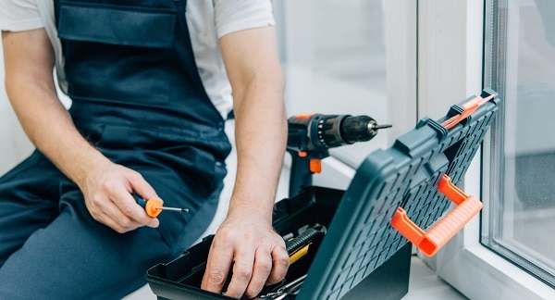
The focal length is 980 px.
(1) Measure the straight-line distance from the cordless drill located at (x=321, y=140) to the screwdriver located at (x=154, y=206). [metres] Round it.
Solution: It comes to 0.35 metres.
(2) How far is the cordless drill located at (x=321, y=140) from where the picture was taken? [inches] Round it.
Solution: About 67 inches from the camera.
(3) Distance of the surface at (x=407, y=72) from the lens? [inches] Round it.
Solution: Maybe 63 inches.
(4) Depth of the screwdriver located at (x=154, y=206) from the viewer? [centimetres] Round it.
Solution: The camera is 149 centimetres from the screwdriver located at (x=154, y=206).
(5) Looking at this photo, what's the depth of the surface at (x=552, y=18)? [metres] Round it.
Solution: About 1.36 metres.
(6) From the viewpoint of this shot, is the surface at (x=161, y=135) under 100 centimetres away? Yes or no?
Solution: No
